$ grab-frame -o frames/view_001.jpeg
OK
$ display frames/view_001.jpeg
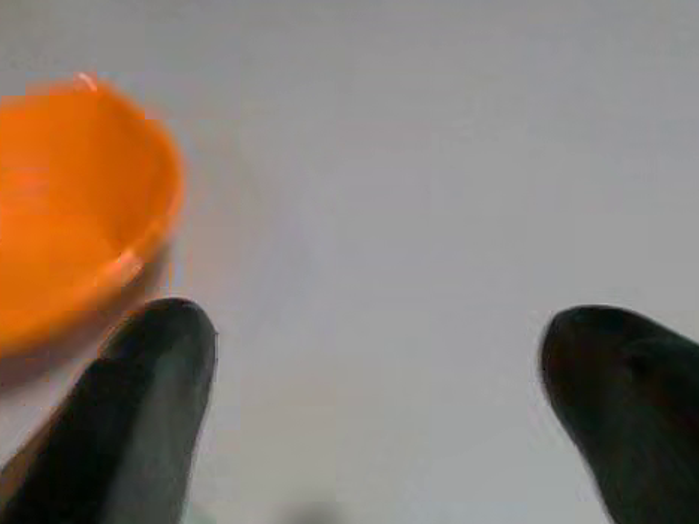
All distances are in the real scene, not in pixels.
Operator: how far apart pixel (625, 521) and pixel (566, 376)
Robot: A string stretched from pixel (625, 521) to pixel (566, 376) would measure 0.023 m.
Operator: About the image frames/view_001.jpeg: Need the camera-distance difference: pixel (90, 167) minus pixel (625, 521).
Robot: Subtracting the depth of pixel (625, 521) from that of pixel (90, 167) gives 0.241 m.
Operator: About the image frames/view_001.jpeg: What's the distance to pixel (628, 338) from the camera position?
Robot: Looking through the camera, pixel (628, 338) is about 0.084 m away.
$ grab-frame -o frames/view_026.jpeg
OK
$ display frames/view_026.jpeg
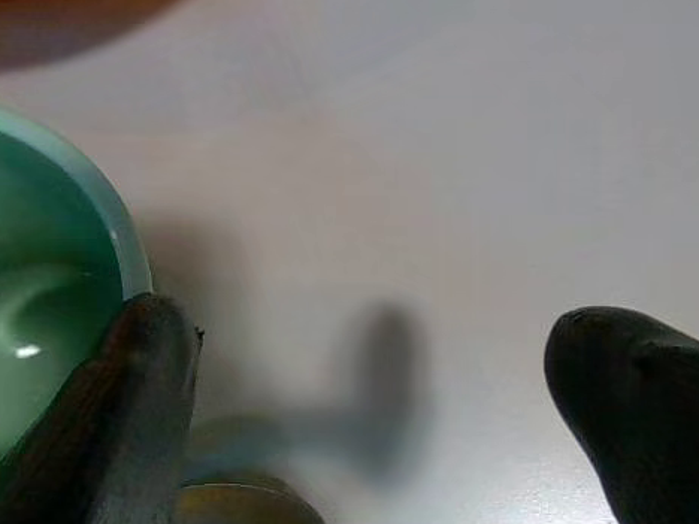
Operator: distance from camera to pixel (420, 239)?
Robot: Pixel (420, 239) appears at a camera distance of 0.179 m.
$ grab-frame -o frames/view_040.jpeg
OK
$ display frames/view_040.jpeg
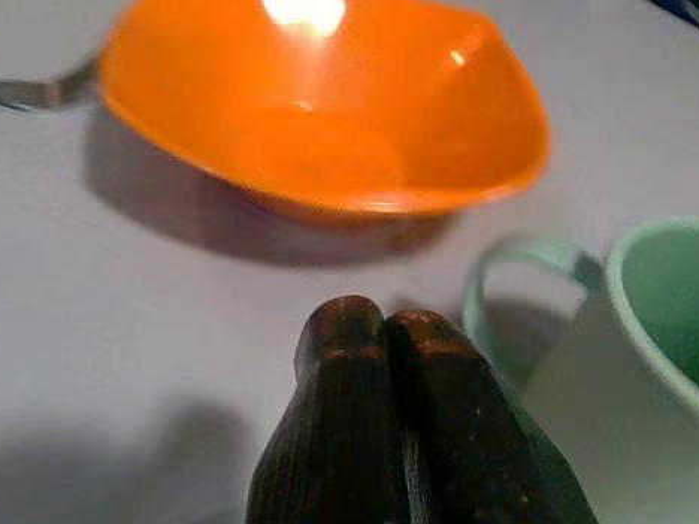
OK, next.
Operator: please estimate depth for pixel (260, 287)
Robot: Pixel (260, 287) has a depth from the camera of 0.241 m.
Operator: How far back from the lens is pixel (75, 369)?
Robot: The distance from the camera to pixel (75, 369) comes out to 0.200 m.
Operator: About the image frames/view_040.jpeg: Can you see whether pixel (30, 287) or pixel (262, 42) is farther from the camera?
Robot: Given pixel (30, 287) and pixel (262, 42), the farther one from the lens is pixel (262, 42).
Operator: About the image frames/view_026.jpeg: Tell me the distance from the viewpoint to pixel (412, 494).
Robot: Along the camera's viewing axis, pixel (412, 494) is 0.158 m out.
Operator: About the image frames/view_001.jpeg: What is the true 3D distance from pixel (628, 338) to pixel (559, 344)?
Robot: Straight-line distance, pixel (628, 338) to pixel (559, 344): 0.016 m.
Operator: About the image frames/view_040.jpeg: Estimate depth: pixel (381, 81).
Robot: From where the picture was taken, pixel (381, 81) is about 0.320 m away.
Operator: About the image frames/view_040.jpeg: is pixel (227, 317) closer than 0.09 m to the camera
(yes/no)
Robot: No.
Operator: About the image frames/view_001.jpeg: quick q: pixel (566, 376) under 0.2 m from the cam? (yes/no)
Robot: Yes.
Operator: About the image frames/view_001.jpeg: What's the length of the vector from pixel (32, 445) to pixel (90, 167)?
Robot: distance from pixel (32, 445) to pixel (90, 167) is roughly 0.290 m
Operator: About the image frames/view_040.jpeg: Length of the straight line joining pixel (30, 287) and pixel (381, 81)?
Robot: Pixel (381, 81) lies at a distance from pixel (30, 287) of about 0.197 m.
